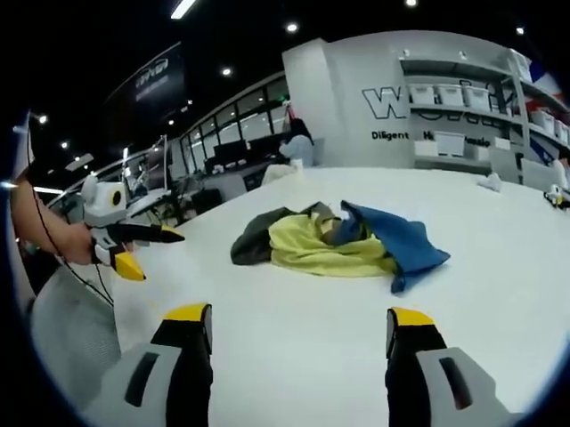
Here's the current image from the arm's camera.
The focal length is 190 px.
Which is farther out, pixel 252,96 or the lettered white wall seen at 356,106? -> pixel 252,96
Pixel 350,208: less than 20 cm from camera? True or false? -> False.
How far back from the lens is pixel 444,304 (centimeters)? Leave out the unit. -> 16.3
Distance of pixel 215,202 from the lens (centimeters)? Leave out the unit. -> 261.7
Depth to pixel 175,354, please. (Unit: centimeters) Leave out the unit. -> 4.9
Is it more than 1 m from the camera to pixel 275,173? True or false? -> True.
